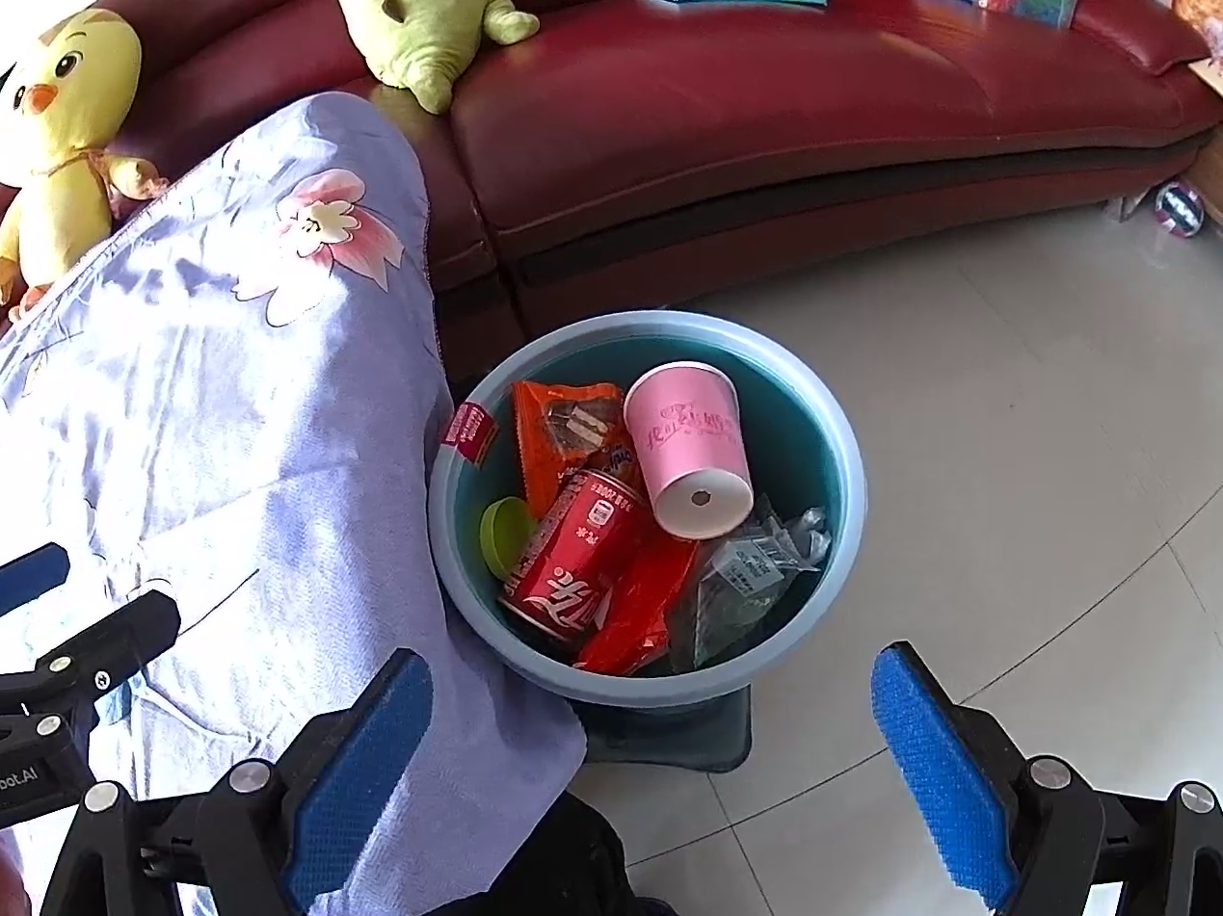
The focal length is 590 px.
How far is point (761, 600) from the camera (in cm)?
30.8
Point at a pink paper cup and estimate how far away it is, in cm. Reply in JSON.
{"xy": [689, 460], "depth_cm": 29.8}
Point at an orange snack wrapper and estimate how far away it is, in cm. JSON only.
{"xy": [555, 431], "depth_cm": 34.5}
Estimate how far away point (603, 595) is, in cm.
33.0
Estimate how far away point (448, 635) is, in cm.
25.6
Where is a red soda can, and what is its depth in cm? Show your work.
Position in the image: (570, 562)
Opposite edges: (535, 628), (624, 481)
Size in the image = sqrt((624 - 535)**2 + (628 - 481)**2) = 172 px
Actual size ~ 9.5 cm
Depth = focal length * actual size / size in the image = 590 * 9.5 / 172 = 32.6 cm
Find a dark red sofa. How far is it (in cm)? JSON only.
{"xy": [806, 94], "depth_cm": 57.8}
